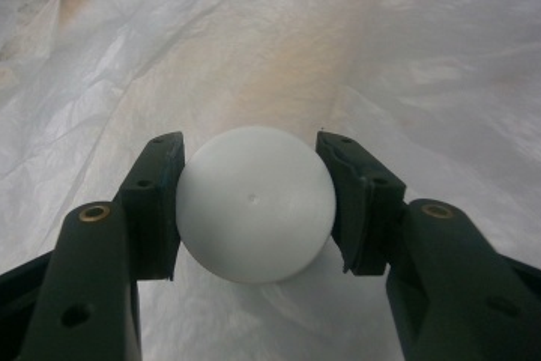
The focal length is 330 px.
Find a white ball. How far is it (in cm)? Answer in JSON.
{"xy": [257, 203], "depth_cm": 7.9}
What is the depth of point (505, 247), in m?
0.11
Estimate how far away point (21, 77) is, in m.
0.29
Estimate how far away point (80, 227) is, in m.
0.07
